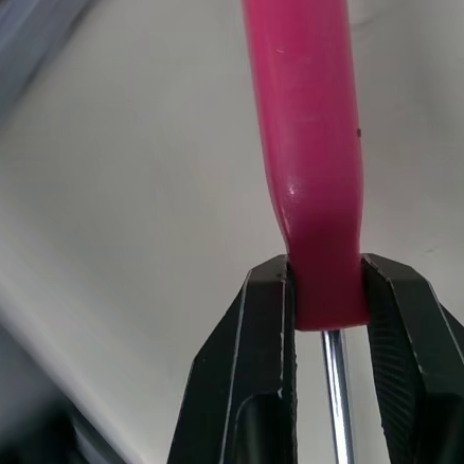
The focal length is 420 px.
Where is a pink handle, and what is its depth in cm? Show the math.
Location: (298, 27)
Opposite edges: (265, 162), (360, 151)
Size in the image = √((360 − 265)² + (162 − 151)²) = 96 px
True size ≈ 1.9 cm
Distance = focal length × true size / size in the image = 420 × 1.9 / 96 = 8.3 cm
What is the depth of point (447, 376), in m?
0.06
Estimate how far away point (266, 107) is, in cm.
8.2
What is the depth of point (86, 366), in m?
0.15
